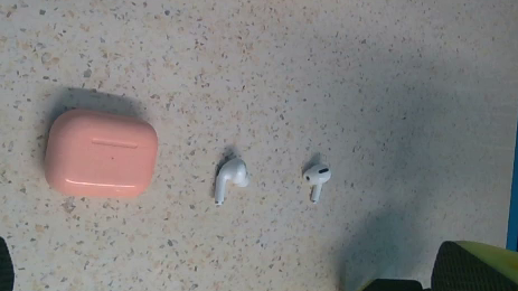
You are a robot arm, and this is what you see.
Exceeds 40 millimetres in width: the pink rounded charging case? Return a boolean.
True
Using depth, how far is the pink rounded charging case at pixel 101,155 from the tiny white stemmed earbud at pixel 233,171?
99 millimetres
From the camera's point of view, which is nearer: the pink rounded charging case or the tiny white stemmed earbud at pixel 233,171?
The pink rounded charging case
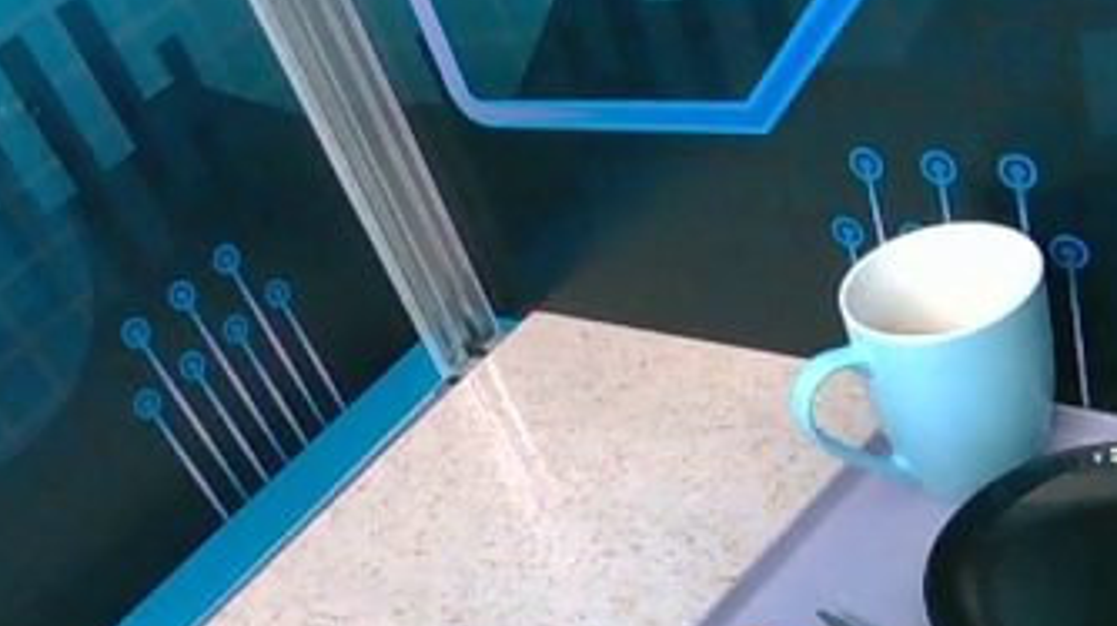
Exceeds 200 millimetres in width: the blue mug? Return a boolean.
False
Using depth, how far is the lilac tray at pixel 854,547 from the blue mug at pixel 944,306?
114 millimetres
